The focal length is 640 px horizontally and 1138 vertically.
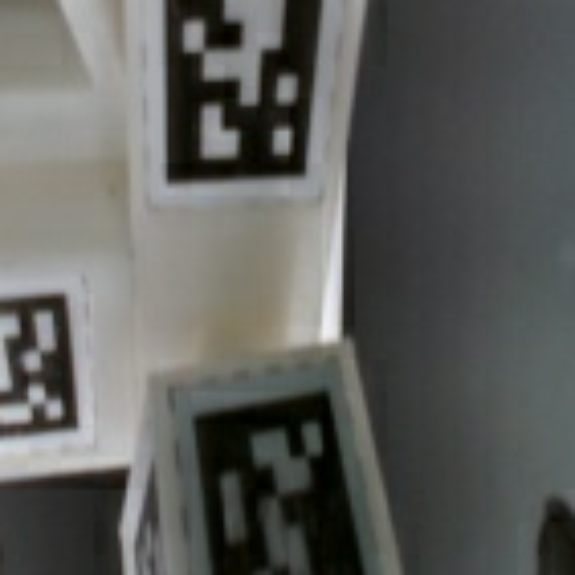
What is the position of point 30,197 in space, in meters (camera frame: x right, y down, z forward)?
(-0.039, -0.008, 0.094)

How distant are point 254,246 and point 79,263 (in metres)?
0.03

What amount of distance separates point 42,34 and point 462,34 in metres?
0.15

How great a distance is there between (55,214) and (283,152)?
1.38 inches

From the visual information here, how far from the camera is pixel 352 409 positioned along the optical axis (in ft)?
0.30

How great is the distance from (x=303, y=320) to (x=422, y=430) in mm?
213

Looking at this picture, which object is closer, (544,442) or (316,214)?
(316,214)

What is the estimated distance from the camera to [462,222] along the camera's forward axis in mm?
253

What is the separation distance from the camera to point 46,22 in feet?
0.32

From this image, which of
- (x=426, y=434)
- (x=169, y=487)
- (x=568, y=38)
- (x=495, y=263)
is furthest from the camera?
(x=426, y=434)

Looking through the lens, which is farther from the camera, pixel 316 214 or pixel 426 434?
pixel 426 434

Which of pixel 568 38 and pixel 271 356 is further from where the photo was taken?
pixel 568 38

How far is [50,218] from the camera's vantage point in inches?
3.71

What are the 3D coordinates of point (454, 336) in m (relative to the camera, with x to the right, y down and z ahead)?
(0.070, 0.011, 0.282)

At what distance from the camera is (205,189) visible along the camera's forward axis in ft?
0.30

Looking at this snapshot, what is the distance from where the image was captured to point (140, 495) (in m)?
0.09

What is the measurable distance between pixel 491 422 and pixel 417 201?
100mm

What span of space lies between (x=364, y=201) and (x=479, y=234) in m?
0.05

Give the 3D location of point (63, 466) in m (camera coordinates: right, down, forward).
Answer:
(-0.040, 0.018, 0.115)

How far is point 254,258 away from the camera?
0.10 meters

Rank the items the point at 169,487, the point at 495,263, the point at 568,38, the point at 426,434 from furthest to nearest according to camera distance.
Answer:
the point at 426,434 → the point at 495,263 → the point at 568,38 → the point at 169,487

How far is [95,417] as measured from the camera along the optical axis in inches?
4.36

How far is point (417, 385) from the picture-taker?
292mm
